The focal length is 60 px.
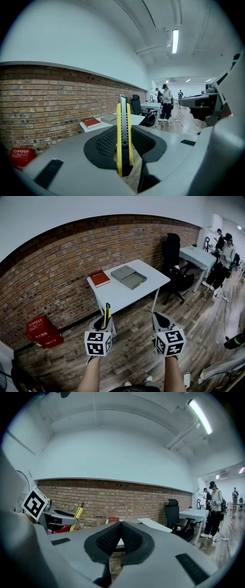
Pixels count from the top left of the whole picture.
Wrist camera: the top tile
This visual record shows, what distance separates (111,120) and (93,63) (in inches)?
30.35

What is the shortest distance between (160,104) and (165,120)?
811mm

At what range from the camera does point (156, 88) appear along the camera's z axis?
362.3 cm

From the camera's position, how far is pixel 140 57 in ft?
7.247

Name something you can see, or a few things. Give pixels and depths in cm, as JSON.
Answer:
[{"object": "knife", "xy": [124, 134], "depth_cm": 9.8}]

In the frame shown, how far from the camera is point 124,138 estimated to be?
0.095 m

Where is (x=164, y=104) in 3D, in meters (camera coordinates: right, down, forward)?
(1.697, 0.243, 2.039)

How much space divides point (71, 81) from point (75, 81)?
0.159ft

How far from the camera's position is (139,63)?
205.5cm

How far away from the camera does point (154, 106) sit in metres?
1.669

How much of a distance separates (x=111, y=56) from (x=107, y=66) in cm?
26.1

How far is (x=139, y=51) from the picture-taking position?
1777 millimetres

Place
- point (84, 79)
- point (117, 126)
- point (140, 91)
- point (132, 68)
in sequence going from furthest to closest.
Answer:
point (140, 91), point (132, 68), point (84, 79), point (117, 126)

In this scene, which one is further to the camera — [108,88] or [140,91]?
[140,91]

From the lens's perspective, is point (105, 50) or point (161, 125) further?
point (161, 125)

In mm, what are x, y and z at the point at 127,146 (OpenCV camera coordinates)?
(7, 90, 88)

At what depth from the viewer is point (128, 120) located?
0.106 meters

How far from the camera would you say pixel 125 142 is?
0.093 metres
